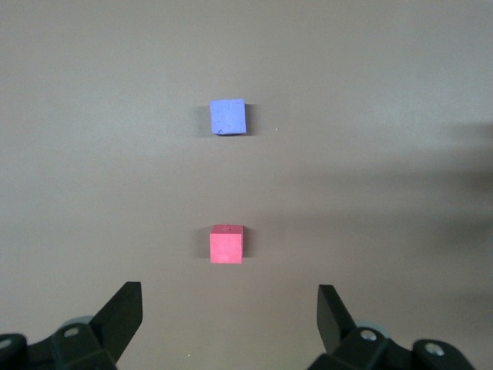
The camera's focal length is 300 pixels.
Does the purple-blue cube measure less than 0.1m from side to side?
Yes.
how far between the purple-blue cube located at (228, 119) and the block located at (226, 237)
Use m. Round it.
0.22m.
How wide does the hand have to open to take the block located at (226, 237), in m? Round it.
0.06m.
